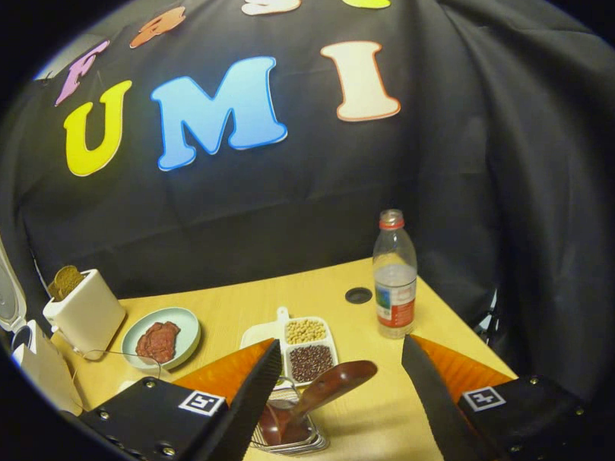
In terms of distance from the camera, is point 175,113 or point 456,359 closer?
point 456,359

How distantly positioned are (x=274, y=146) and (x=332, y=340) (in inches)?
19.55

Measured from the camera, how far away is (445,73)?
0.477 m

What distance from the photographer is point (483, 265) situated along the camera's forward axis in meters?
0.549

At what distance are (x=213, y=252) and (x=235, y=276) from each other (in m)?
0.095

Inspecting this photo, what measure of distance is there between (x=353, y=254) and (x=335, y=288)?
0.527 feet

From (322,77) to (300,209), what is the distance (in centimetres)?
40.3

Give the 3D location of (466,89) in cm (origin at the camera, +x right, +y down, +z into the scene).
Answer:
(43.0, -46.7, 47.3)

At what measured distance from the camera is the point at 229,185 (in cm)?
58.4

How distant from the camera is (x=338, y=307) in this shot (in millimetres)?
453

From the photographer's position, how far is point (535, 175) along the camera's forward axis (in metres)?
0.359

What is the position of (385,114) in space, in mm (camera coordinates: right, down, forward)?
(190, -346, 545)

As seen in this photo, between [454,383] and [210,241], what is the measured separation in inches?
25.08

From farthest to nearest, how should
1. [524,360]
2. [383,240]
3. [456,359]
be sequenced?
[524,360]
[383,240]
[456,359]

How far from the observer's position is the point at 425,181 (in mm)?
585

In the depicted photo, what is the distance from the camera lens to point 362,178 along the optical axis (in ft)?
1.942

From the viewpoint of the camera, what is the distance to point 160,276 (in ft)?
2.090

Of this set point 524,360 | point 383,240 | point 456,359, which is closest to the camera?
point 456,359

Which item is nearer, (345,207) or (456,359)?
(456,359)

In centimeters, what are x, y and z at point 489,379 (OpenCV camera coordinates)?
(7.7, 7.5, 6.5)

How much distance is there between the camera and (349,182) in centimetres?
59.4

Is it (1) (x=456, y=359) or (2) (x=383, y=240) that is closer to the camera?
(1) (x=456, y=359)

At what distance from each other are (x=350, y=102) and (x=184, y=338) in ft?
2.381
